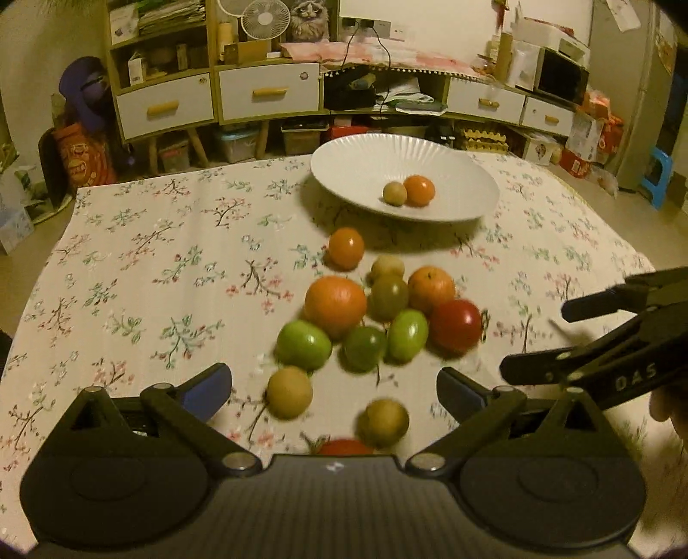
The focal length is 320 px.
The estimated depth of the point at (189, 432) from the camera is 6.8 cm.
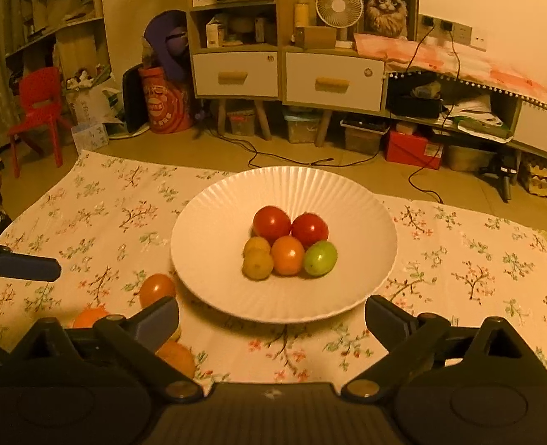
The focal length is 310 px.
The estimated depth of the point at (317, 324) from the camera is 24.3 cm.
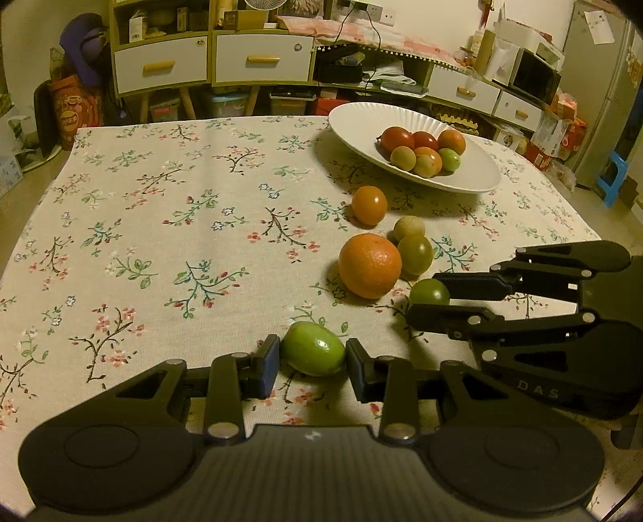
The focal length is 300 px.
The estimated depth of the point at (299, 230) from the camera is 22.9 cm.
